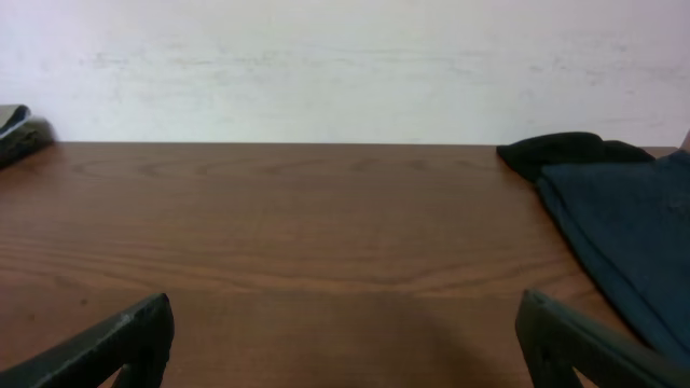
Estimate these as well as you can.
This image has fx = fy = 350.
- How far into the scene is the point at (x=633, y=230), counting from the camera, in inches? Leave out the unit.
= 13.8
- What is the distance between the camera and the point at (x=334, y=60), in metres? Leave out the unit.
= 0.526
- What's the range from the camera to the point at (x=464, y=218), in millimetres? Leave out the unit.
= 431
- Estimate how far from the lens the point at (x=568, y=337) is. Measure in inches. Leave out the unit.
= 2.8
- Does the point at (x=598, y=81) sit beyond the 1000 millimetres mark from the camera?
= No
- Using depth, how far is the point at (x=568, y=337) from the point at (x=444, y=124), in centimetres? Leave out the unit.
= 54.7
